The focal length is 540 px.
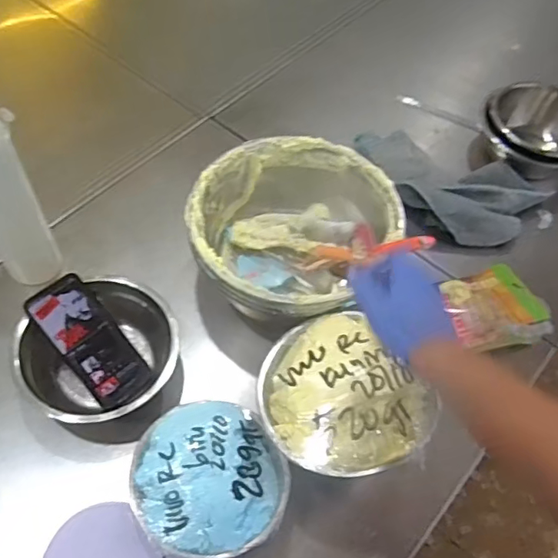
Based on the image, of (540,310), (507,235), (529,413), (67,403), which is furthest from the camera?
(507,235)

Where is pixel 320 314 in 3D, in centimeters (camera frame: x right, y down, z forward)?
(4.9, 4.5, 64.4)

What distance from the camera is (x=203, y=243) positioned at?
0.66 m

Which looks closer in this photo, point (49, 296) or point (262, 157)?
point (49, 296)

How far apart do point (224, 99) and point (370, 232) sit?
394 millimetres

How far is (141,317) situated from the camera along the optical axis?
70.2cm

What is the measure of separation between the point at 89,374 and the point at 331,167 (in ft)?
1.42

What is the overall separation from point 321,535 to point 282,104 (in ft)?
2.58

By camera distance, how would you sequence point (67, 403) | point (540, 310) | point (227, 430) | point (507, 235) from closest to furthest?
1. point (227, 430)
2. point (67, 403)
3. point (540, 310)
4. point (507, 235)

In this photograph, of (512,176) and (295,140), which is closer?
(295,140)

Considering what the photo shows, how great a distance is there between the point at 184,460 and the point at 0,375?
293 millimetres

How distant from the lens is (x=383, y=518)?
61.7 cm

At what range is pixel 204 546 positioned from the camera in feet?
1.69

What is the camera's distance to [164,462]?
550 mm

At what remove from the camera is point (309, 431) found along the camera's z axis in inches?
22.03

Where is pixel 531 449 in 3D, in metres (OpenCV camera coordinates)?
(0.180, 0.123, 0.382)

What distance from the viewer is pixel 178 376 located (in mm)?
706

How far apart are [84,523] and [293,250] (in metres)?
0.42

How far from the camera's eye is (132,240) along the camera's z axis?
83.3 centimetres

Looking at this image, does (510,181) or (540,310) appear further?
(510,181)

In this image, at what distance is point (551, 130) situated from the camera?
97.3cm

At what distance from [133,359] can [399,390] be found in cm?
33.5

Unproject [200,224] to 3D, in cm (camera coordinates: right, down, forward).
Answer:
(-10.0, -6.6, 68.0)
